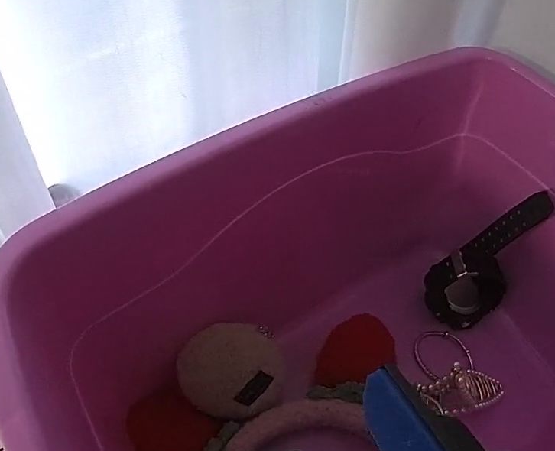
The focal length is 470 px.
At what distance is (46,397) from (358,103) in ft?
0.68

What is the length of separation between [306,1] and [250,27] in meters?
0.04

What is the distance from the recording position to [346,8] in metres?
0.26

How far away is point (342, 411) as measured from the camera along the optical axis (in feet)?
0.92

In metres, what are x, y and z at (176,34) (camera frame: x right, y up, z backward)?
(-0.054, 0.110, -0.249)

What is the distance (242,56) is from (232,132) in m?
0.05

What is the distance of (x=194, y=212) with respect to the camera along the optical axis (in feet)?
0.71

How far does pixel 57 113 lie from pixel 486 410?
1.178 ft

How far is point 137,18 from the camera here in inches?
9.04

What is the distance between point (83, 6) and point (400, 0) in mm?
178

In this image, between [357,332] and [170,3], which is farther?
[357,332]

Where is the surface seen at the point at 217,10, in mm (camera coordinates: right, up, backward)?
(-27, 112, -225)

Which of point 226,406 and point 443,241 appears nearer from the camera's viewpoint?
point 226,406

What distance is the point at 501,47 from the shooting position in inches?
12.51

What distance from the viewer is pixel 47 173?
0.838 ft

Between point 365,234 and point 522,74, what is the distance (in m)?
0.16

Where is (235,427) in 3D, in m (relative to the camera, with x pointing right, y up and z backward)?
(-0.023, -0.126, -0.275)

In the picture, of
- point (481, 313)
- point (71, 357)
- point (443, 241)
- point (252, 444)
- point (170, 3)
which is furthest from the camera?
point (443, 241)

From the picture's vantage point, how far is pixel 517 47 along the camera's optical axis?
12.05 inches

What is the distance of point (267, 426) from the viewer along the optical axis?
0.28 m

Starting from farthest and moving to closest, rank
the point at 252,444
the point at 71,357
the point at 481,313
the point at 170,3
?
the point at 481,313, the point at 252,444, the point at 170,3, the point at 71,357

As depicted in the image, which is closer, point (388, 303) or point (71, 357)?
point (71, 357)

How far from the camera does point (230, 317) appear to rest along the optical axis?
11.31 inches
